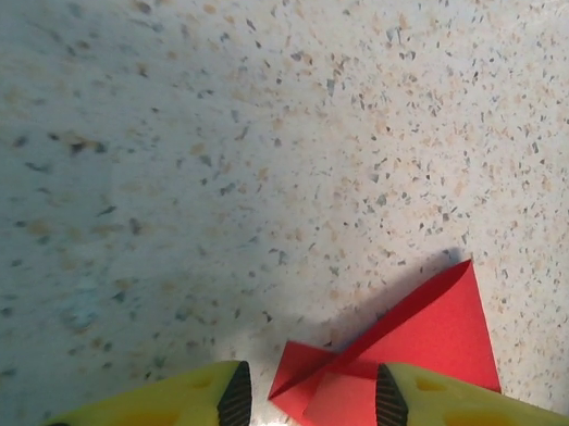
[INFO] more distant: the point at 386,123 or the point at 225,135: point at 386,123
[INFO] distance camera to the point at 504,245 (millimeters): 156
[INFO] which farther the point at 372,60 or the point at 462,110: point at 462,110
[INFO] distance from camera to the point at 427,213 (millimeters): 134
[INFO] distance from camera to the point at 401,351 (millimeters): 122
